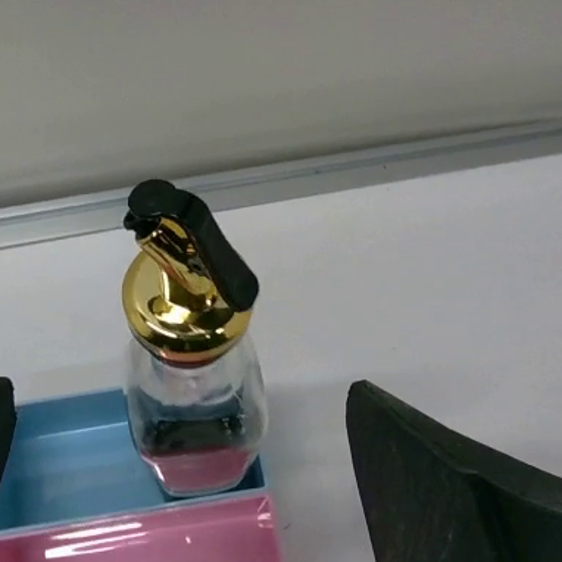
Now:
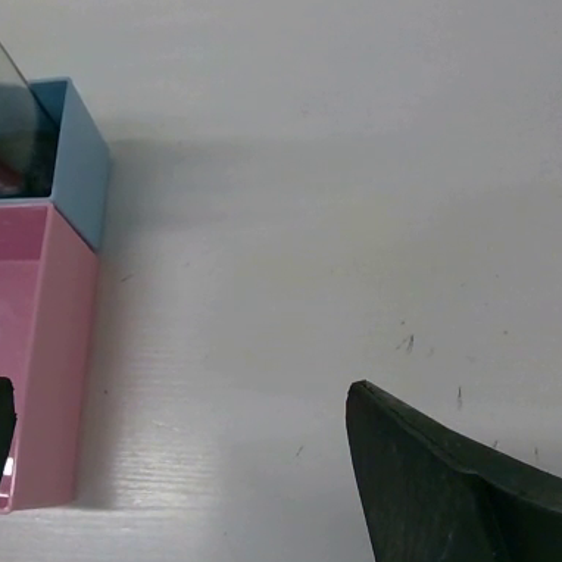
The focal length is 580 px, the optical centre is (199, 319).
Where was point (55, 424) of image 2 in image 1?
out of view
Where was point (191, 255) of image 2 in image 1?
[342, 493]
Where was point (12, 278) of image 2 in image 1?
[180, 545]
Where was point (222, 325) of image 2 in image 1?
hidden
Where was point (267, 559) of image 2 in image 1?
out of view
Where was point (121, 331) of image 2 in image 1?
out of view
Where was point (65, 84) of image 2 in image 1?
hidden
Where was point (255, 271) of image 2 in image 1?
hidden
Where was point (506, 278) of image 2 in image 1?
out of view
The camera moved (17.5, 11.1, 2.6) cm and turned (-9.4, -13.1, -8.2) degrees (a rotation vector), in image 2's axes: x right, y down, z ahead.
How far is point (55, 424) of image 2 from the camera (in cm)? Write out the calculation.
In image 1: out of view, so can't triangulate
Depth ≈ 29.4 cm
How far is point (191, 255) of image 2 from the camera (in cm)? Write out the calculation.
In image 1: (342, 493)
Lens distortion: small
Corrected for the turn = (342, 493) rotated by (9.4, 13.1, 8.2) degrees = (463, 432)
Parallax in x = 463 − 191 = 272 px
Pixels from centre = 463 − 199 = 264 px
Depth = (focal length × move right − pixels from centre × move ahead) / parallax = (580 × 17.5 − 264 × 2.6) / 272 = (10150 − 686.4) / 272 = 9463.6 / 272 = 34.8 cm
